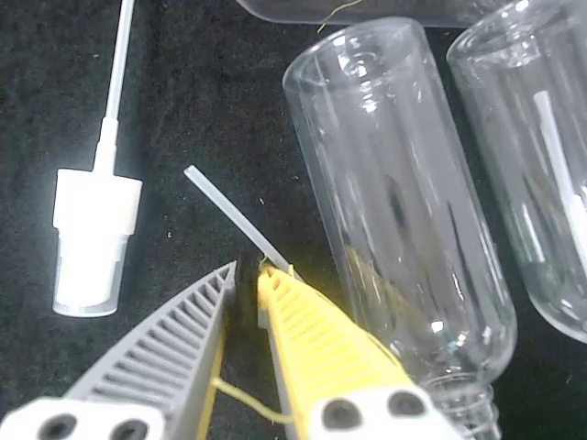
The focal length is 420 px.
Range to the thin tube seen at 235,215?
5.6 inches
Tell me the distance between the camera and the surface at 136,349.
3.5 inches
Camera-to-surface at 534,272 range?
5.0 inches
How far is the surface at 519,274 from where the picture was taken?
5.4 inches
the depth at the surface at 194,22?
6.0 inches
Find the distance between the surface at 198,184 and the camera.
5.7 inches
